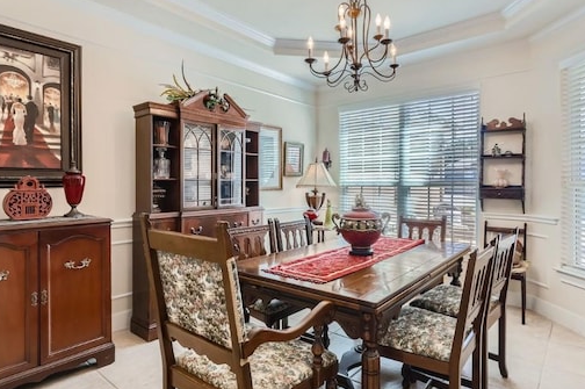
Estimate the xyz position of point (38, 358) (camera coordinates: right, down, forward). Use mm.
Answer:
(-1576, 1016, 2461)

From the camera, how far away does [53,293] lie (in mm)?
2526

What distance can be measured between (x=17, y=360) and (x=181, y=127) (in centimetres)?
196

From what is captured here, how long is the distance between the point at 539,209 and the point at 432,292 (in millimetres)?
1791

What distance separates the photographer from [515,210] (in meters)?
3.63

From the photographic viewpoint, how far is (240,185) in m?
3.92

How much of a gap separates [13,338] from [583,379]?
3.61 m

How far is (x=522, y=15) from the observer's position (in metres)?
3.05

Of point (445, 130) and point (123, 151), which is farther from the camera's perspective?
point (445, 130)

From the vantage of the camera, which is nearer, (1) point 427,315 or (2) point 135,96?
(1) point 427,315

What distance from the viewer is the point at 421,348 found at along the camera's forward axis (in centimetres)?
177

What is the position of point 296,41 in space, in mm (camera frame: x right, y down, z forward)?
(50, -1734, 4033)

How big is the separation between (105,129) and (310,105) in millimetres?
2944

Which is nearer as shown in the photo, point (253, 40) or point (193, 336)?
point (193, 336)

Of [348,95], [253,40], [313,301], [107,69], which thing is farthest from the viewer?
[348,95]

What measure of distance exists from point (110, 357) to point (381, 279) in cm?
207

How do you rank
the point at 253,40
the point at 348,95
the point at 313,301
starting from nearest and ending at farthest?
the point at 313,301
the point at 253,40
the point at 348,95

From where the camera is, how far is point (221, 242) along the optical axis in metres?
1.30

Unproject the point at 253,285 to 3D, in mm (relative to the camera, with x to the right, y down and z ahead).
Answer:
(-211, 500, 2077)

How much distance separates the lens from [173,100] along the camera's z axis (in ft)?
11.0

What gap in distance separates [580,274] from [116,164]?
4.13 m

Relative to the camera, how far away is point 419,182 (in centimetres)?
444

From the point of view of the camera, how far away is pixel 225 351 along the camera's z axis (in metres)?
1.41
